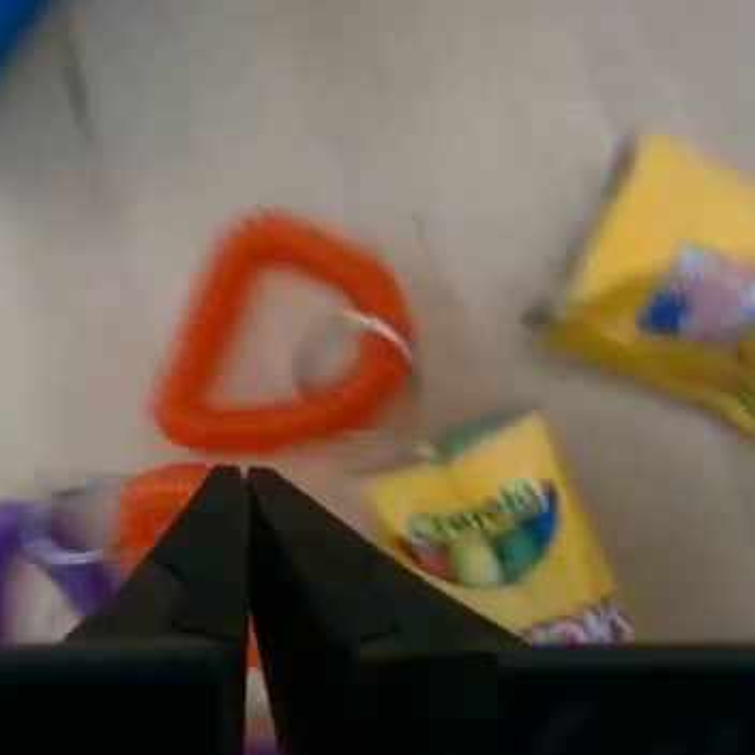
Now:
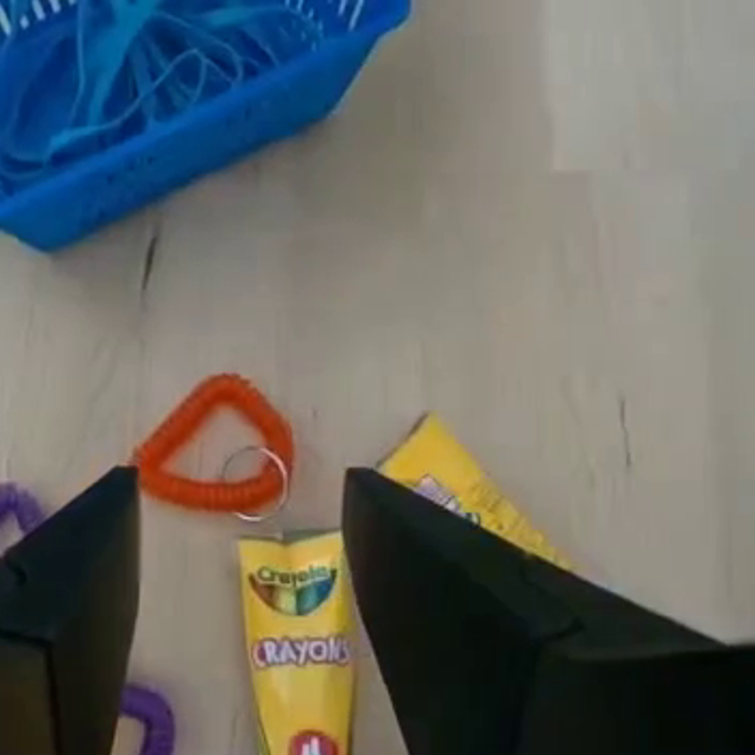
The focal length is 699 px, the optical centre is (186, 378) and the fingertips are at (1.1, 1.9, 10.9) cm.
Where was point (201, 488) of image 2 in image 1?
[272, 412]
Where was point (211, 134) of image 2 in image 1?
out of view
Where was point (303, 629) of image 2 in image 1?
[523, 608]
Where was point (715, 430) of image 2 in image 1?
out of view
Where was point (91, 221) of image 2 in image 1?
out of view
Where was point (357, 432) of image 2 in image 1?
[504, 234]
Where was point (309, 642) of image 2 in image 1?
[546, 629]
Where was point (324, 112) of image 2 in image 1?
out of view
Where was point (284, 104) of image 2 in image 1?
out of view
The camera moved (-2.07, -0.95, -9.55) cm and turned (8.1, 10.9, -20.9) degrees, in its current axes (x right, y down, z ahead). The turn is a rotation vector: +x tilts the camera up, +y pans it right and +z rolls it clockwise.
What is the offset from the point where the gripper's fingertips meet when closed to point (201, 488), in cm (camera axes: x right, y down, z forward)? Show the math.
Same point in image 1: (272, 412)
Lens distortion: small
Without the rotation = (272, 412) rotated by (-8.1, -10.9, 20.9) degrees = (105, 515)
Shift in x = 105 - 201 = -96 px
Pixels from centre = 105 - 186 = -81 px
Depth = (focal length * move right - pixels from centre * move ahead) / shift = (699 * (-2.07) - (-81) * (-9.55)) / (-96) = (-1446.93 - 773.55) / (-96) = -2220.48 / (-96) = 23.1 cm
Right of the camera = (x - centre x) * depth / focal length = (201 - 186) * 23.1 / 699 = 0.5 cm
Down from the camera = (y - centre y) * depth / focal length = (488 - 378) * 23.1 / 699 = 3.6 cm
From the fingertips = (right, down, depth) - fingertips = (0.5, 3.6, 23.1) - (1.1, 1.9, 10.9) = (-0.6, 1.7, 12.2) cm
Between the fingers? no
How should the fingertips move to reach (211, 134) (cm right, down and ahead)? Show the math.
Same point in image 1: out of view, so can't triangulate
Estimated depth: about 22.9 cm
Right of the camera = (x - centre x) * depth / focal length = (211 - 186) * 22.9 / 699 = 0.8 cm
Down from the camera = (y - centre y) * depth / focal length = (134 - 378) * 22.9 / 699 = -8.0 cm
From the fingertips = (right, down, depth) - fingertips = (0.8, -8.0, 22.9) - (1.1, 1.9, 10.9) = (-0.3, -9.9, 12.0) cm
Between the fingers? no
